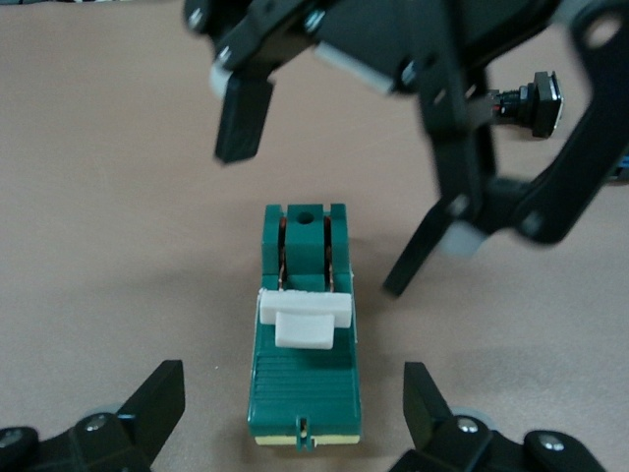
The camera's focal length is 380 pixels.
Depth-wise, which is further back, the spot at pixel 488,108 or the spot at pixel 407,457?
The spot at pixel 488,108

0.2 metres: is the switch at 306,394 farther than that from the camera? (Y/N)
N

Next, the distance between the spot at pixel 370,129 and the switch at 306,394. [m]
0.242 metres

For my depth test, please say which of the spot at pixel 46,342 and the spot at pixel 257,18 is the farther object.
The spot at pixel 46,342

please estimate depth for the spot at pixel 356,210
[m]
0.258 metres

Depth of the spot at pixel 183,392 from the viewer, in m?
0.152 metres

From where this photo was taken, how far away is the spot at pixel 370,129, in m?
0.326 metres

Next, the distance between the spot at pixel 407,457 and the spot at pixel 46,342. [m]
0.194 metres

